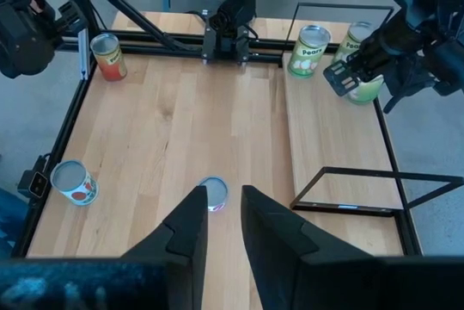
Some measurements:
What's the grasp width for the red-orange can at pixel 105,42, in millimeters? The red-orange can at pixel 105,42: about 64 mm.
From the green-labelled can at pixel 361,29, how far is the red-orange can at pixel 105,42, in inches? I get 23.5 in.
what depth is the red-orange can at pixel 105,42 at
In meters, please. The red-orange can at pixel 105,42 sits about 0.677 m away.
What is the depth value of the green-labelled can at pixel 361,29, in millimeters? That's 616 mm.
